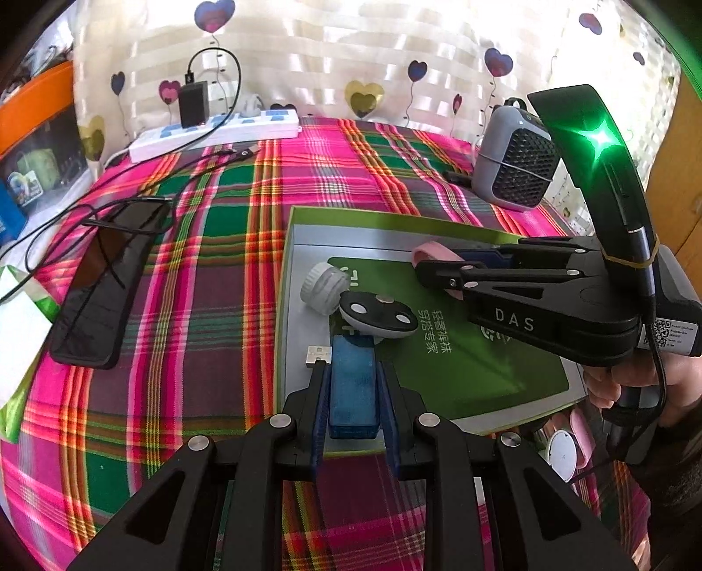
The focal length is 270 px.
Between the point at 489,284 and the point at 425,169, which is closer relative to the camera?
the point at 489,284

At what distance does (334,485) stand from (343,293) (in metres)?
0.103

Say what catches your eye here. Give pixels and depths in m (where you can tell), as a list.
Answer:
- white power strip [215, 134]: 0.282 m
- dark phone [108, 286]
- blue USB stick [353, 387]: 0.121 m
- white screw cap [323, 288]: 0.146 m
- grey fan heater [516, 169]: 0.247 m
- plaid cloth [211, 246]: 0.182 m

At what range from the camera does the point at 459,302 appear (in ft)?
0.611

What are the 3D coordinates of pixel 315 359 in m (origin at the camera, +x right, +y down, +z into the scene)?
(-0.019, 0.033, 0.144)

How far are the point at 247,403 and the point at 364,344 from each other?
2.73 inches

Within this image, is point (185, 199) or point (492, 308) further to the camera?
point (185, 199)

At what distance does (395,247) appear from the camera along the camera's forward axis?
0.202 metres

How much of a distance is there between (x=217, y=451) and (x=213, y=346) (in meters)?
0.088

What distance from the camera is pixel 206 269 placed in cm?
16.9

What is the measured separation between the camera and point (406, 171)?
306mm

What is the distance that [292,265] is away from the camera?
181 mm

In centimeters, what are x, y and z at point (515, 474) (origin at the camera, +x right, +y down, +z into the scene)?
(4.2, 4.4, 4.8)

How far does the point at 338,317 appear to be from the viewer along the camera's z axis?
0.535 feet

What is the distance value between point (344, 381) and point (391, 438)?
5.1cm

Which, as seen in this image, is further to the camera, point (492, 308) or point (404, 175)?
point (404, 175)

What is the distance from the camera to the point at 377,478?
113mm

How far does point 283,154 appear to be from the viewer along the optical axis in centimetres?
28.5
